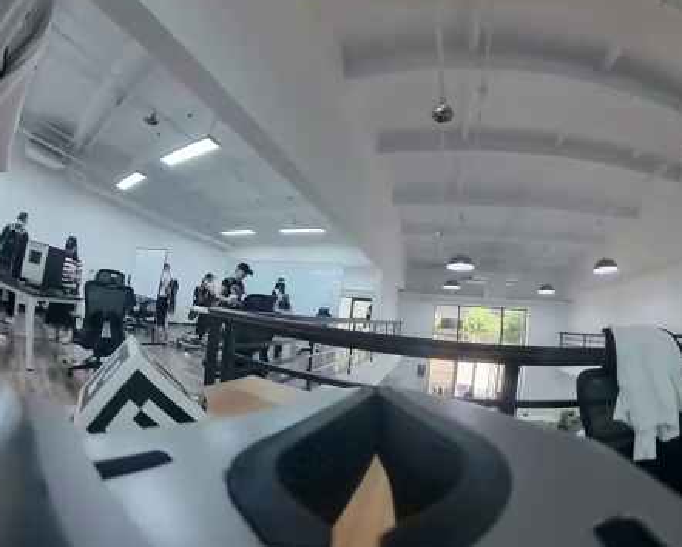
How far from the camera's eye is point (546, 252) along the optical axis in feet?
14.711

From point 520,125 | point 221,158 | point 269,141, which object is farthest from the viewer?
point 221,158

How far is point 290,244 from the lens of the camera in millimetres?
6249

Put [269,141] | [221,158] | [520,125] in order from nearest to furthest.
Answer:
1. [269,141]
2. [520,125]
3. [221,158]

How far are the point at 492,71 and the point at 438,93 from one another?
70.9cm

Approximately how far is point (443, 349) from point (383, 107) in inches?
118.17

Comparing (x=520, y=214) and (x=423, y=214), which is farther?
(x=423, y=214)

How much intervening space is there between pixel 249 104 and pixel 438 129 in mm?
2609

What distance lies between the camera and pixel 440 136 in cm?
288.8

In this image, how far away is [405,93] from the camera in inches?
90.45

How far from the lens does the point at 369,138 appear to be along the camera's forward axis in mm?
3084

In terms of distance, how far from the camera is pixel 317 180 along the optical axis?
2177 mm

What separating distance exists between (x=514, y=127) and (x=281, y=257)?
5.714 metres

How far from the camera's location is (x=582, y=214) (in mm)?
3015

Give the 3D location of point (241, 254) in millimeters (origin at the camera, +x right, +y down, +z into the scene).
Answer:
(-2910, -559, 6670)

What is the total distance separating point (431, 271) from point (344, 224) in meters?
3.885

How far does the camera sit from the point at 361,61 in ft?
6.467

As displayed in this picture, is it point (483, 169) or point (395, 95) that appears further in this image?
point (483, 169)

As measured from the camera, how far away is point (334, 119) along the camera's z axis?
7.291 feet

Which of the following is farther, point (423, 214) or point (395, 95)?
point (423, 214)

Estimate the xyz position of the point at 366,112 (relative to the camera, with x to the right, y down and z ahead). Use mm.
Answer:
(282, -2135, 2718)

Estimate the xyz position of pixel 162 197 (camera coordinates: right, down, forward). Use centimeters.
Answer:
(-439.4, -183.3, 498.3)

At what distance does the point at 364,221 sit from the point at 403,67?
2.124 meters
